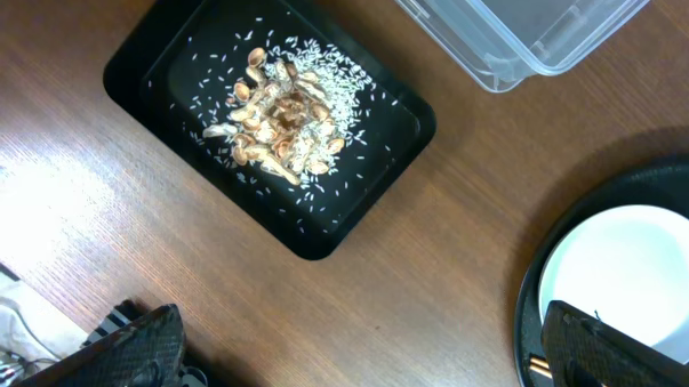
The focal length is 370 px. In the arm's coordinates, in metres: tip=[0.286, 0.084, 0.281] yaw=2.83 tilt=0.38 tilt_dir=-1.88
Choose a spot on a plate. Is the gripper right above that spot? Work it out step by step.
Plate: pixel (633, 269)
Spot straight below the gripper: (366, 204)
Error right in the image ≈ 0.275 m
Error up in the image ≈ -0.064 m
Image right, in the arm's axes = (cos(yaw), sin(yaw)) = (cos(2.83), sin(2.83)) = (-0.952, 0.307)
Image up, in the arm's axes = (-sin(yaw), cos(yaw)) = (-0.307, -0.952)
Move = error right × image right + error up × image up = 0.275 × (-0.952, 0.307) + (-0.064) × (-0.307, -0.952) = (-0.242, 0.145) m
Goal = tip + move = (0.286, 0.084) + (-0.242, 0.145) = (0.044, 0.229) m
Length of the move = √((-0.242)² + 0.145²) = 0.282 m
Lined up (within 0.02 m)? 0.282 ≥ 0.02, so no
